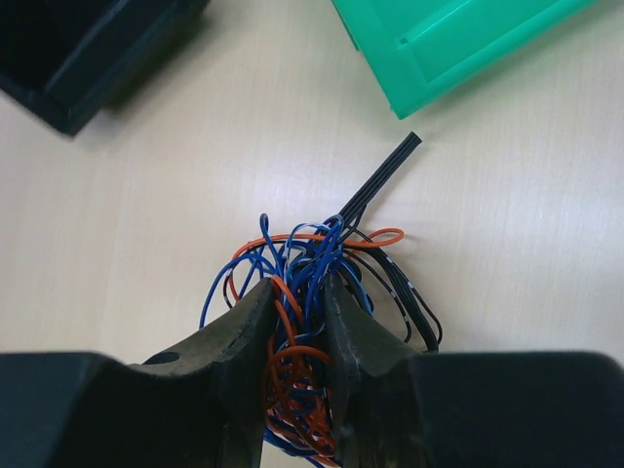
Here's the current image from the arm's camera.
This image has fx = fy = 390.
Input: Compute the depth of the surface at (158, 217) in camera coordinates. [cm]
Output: Around 23.3 centimeters.
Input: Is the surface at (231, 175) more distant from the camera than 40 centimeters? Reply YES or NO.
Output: NO
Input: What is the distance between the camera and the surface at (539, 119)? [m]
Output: That's 0.164 meters.
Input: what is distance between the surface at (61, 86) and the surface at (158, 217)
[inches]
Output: Estimated: 3.5 inches.
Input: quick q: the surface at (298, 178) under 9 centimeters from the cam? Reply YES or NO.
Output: NO
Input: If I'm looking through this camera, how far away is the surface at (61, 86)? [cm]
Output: That's 21.2 centimeters.
